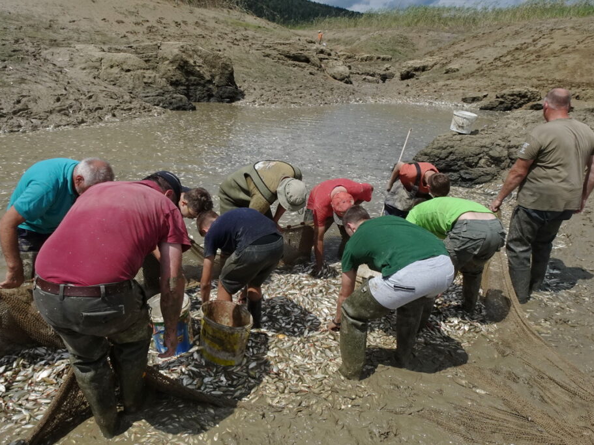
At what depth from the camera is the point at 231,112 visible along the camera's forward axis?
671 inches

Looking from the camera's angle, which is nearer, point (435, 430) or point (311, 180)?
point (435, 430)

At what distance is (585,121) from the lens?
10.8m

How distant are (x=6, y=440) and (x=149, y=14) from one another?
25.4m

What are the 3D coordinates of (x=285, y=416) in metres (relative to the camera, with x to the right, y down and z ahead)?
(-0.10, 1.57, 3.28)

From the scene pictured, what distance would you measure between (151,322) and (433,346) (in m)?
2.81

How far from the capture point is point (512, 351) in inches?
162

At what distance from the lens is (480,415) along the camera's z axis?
3.32 metres

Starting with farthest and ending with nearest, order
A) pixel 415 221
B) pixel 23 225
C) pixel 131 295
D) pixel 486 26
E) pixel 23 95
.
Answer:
1. pixel 486 26
2. pixel 23 95
3. pixel 415 221
4. pixel 23 225
5. pixel 131 295

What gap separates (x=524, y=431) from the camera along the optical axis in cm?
317

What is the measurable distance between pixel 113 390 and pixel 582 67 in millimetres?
28589

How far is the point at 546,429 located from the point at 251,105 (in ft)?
59.5

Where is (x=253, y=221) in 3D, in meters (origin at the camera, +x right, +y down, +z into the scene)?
(-0.40, -0.01, 3.72)

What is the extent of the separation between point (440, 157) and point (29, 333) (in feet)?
30.9

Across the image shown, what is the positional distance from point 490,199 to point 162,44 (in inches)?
597

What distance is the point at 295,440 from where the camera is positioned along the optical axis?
3077 mm

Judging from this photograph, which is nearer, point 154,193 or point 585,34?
point 154,193

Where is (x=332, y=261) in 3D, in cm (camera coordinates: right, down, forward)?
(54, 59, 613)

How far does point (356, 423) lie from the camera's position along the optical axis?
3.24 metres

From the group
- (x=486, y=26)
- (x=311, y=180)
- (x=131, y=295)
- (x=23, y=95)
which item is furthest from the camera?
(x=486, y=26)

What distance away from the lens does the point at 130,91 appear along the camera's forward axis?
15459 millimetres

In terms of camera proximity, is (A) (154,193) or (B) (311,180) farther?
(B) (311,180)

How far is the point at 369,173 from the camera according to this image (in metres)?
10.6
